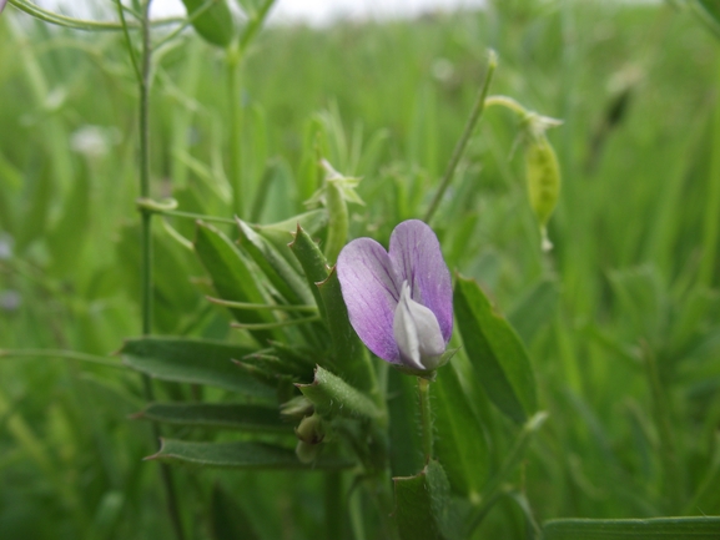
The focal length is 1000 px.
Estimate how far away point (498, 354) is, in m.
0.124
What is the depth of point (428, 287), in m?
0.101
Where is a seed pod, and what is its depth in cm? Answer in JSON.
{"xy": [542, 181], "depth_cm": 12.9}
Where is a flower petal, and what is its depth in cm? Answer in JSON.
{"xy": [423, 270], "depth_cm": 10.1}
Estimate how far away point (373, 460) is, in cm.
12.0
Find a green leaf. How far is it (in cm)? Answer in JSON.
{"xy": [241, 457], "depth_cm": 11.6}
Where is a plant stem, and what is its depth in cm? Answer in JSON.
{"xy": [464, 137], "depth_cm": 12.1}
